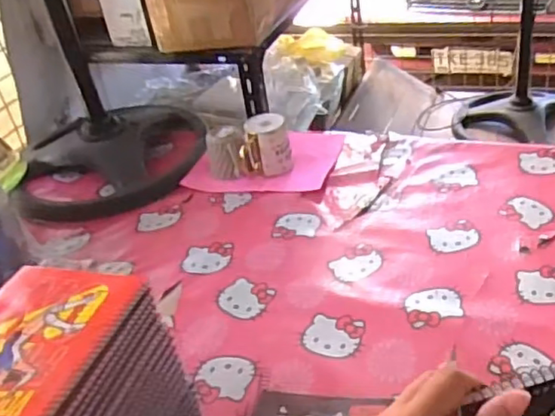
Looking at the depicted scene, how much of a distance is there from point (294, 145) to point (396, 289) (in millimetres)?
479

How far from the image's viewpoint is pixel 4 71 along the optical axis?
54.63 inches

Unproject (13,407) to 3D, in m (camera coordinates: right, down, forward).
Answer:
(-0.202, 0.155, 0.501)

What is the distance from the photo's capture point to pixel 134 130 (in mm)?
1300

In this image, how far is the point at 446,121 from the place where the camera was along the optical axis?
6.076 ft

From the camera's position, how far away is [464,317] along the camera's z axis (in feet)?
2.54

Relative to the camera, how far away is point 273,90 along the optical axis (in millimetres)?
1462

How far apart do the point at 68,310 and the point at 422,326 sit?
1.415ft

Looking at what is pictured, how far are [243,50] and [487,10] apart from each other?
0.99 meters

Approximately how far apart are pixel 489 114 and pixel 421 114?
0.23m

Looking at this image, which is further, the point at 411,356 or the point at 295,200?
the point at 295,200

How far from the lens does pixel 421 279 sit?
0.85m

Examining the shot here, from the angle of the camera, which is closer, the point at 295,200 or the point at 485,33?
the point at 295,200

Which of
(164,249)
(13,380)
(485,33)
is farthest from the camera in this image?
(485,33)

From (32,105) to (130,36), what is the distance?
27.4 centimetres

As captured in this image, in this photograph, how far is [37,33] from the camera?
1.45 m

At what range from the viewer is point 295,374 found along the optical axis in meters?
0.75

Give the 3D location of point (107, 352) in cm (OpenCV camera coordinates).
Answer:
(-14.5, 12.5, 54.8)

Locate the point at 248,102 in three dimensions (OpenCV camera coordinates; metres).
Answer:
(-0.057, -0.229, 1.318)

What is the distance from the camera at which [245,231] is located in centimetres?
102.4

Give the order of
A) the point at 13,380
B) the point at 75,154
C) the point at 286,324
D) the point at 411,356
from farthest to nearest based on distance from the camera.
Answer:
1. the point at 75,154
2. the point at 286,324
3. the point at 411,356
4. the point at 13,380

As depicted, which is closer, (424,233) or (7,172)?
(424,233)

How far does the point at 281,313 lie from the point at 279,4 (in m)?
0.85
